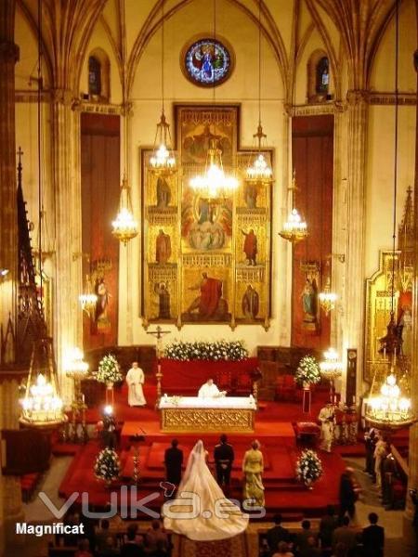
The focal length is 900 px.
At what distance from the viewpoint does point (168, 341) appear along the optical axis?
2834 centimetres

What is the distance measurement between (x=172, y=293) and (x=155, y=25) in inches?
325

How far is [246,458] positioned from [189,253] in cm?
1132

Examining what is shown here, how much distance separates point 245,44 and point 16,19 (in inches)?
316

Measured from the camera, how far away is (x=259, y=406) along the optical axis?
992 inches

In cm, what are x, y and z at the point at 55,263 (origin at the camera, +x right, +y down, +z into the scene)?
(-409, -41, 2408)

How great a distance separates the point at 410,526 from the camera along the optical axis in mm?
16719

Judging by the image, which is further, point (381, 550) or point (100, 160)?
point (100, 160)

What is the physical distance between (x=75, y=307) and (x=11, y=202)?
845 centimetres

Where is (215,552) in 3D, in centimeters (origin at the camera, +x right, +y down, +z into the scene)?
(13, 493, 1625)

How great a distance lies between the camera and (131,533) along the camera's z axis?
538 inches

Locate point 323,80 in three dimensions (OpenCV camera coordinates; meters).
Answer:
(3.44, -5.94, 27.09)

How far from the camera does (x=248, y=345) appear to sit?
28.5m

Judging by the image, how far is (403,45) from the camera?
924 inches

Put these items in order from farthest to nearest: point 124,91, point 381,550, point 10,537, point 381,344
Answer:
1. point 124,91
2. point 381,344
3. point 10,537
4. point 381,550

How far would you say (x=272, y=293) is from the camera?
28.4m

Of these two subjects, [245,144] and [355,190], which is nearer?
[355,190]

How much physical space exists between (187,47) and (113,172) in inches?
181

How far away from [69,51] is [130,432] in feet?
33.1

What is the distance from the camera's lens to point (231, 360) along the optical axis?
2680cm

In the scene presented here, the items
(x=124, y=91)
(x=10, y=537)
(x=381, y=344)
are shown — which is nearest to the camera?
(x=10, y=537)

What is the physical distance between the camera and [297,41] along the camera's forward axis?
1069 inches

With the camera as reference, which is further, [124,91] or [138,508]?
[124,91]
